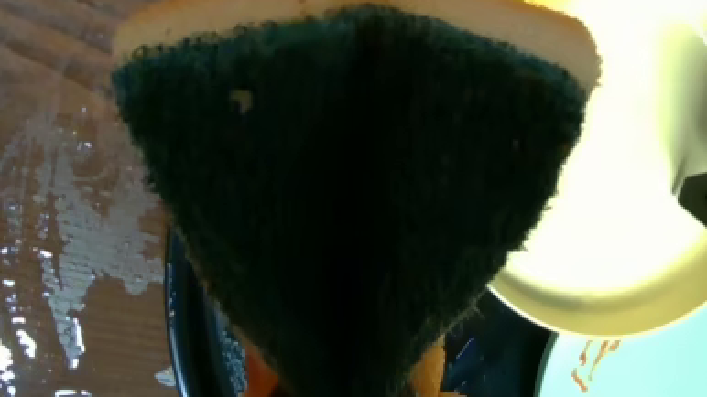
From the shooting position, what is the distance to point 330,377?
7.3 cm

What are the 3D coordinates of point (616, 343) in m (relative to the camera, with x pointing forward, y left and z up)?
(0.322, -0.140, -0.077)

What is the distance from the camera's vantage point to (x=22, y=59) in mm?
221

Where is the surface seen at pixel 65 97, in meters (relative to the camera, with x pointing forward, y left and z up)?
(0.228, 0.113, 0.039)

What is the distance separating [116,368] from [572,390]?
0.744 feet

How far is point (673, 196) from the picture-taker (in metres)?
0.307

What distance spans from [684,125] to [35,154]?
0.302 meters

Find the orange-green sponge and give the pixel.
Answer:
(356,161)

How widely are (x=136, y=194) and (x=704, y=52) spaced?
28.1 centimetres

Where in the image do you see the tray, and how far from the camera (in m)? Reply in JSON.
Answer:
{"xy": [200, 379], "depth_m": 0.247}

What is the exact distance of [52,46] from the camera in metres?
0.224

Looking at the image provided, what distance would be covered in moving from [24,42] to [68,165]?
4.9 cm

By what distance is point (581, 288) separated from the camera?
0.986 ft

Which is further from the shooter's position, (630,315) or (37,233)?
(630,315)

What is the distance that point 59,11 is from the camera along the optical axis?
222 mm

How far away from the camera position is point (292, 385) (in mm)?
73

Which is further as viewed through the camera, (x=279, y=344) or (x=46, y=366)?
(x=46, y=366)

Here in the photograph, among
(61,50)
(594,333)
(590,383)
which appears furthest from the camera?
(590,383)

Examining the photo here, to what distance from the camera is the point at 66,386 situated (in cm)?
24.4
